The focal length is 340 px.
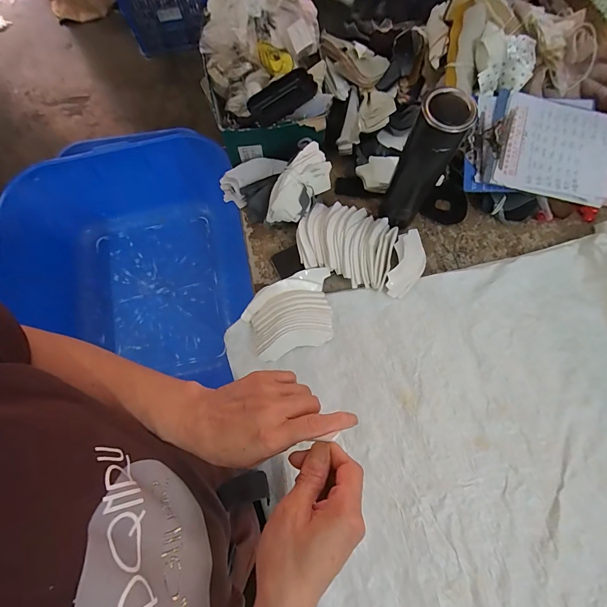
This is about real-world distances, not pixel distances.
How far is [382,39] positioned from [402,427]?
26.97 inches

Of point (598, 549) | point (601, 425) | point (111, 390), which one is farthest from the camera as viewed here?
point (601, 425)

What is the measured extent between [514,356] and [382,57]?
58.3 cm

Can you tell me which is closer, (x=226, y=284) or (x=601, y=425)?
(x=601, y=425)

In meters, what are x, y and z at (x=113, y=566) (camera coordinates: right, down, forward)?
(-0.103, 0.143, 0.183)

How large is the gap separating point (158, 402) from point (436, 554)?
43.0cm

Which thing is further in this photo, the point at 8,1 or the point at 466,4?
the point at 8,1

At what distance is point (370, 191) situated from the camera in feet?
1.97

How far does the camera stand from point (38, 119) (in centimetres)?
154.9

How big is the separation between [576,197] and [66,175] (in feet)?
3.36

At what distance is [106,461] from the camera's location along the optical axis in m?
0.21

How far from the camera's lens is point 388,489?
47.6 cm

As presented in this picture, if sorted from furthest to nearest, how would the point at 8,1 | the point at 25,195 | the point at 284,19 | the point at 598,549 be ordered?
1. the point at 8,1
2. the point at 25,195
3. the point at 284,19
4. the point at 598,549

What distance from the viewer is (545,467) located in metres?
0.48

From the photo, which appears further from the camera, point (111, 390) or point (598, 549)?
point (598, 549)

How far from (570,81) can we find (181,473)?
81.4cm

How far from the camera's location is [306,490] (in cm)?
24.0

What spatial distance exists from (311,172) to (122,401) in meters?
0.41

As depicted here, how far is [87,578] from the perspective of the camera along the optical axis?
0.17m

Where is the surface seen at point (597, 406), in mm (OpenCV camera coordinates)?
(446, 157, 509)

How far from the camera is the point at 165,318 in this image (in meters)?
0.82

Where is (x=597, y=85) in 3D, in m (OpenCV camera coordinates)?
(0.492, -0.365, 0.562)

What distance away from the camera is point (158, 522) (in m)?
0.23
